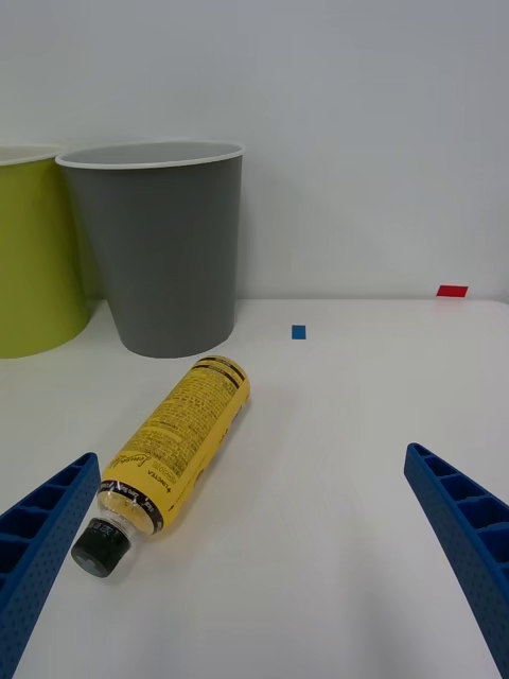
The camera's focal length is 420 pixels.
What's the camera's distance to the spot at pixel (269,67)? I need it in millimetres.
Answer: About 502 mm from the camera.
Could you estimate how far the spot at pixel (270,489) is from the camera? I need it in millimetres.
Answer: Around 347 mm.
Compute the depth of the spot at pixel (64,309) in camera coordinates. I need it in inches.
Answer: The spot at pixel (64,309) sits about 21.1 in away.
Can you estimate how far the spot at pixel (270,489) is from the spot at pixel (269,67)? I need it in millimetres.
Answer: 483 mm or so.
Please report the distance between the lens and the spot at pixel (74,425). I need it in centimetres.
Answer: The spot at pixel (74,425) sits about 41.6 cm away.
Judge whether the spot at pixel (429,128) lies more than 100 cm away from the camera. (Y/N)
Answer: N
